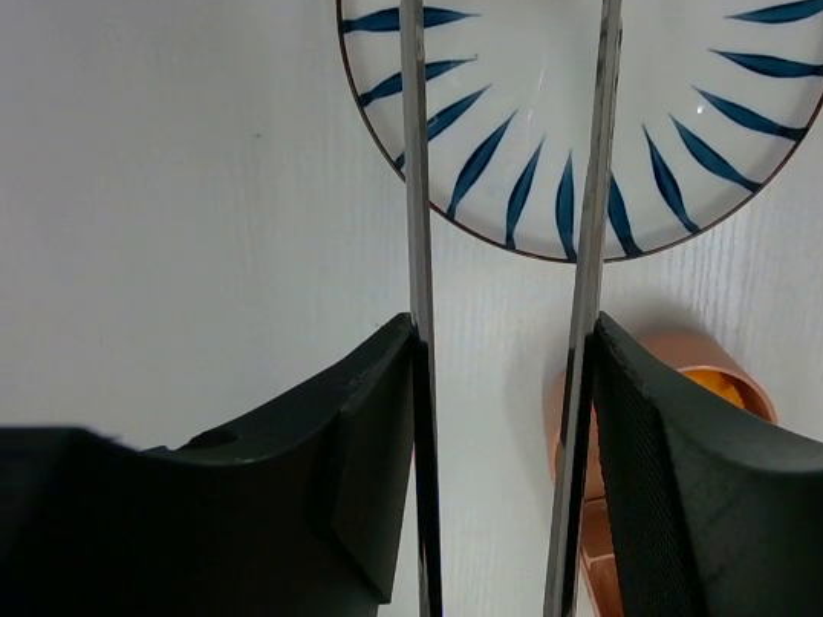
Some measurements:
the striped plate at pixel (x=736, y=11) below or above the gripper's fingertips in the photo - above
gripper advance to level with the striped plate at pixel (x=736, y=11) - 153 mm
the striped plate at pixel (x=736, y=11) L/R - right
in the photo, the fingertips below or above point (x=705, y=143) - below
